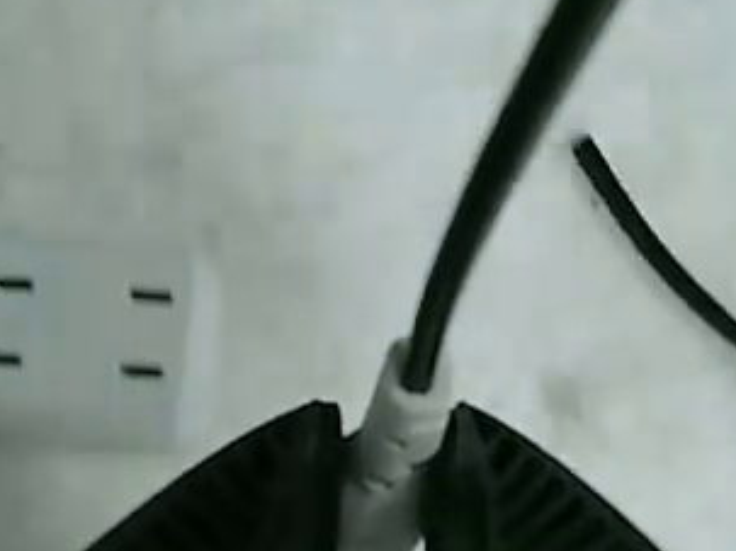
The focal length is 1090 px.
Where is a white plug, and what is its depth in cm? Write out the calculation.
Location: (52, 341)
Edge pixels: (28, 436), (44, 238)
Apparent size = √((44 - 28)² + (436 - 238)²) = 199 px
Physical size ≈ 3.2 cm
Depth = focal length × physical size / apparent size = 1090 × 3.2 / 199 = 17.5 cm
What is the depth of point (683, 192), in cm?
21.5
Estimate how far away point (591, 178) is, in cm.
21.0
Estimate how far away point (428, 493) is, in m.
0.129
